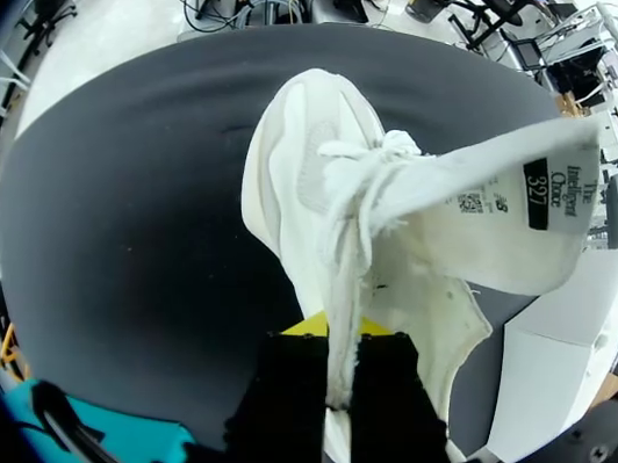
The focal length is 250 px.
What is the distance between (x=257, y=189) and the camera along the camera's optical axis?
0.478 ft

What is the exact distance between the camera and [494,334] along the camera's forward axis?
0.226 metres

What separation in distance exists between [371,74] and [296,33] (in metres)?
0.098

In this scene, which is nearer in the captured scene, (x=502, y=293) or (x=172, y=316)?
(x=172, y=316)

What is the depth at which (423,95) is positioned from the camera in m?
0.221

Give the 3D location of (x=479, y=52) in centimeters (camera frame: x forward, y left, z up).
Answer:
(111.5, -122.8, 134.4)

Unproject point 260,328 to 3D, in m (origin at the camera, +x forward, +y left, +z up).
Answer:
(0.192, 0.042, -0.082)

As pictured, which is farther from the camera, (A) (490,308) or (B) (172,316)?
(A) (490,308)

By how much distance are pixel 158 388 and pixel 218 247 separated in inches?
6.71

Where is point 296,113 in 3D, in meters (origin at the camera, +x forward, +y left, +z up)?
(0.133, 0.008, 0.070)

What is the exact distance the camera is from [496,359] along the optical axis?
0.745 ft

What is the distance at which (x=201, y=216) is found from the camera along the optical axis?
0.189 meters

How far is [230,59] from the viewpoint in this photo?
195mm

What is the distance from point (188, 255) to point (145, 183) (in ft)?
0.257

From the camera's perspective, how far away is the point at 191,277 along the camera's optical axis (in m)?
0.186

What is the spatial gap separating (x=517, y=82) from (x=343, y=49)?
0.347 meters

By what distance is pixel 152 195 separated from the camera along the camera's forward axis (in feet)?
0.603

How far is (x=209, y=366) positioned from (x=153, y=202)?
0.500ft

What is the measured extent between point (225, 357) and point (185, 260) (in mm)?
91

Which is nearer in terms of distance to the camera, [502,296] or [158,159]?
[158,159]

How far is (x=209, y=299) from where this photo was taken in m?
0.188
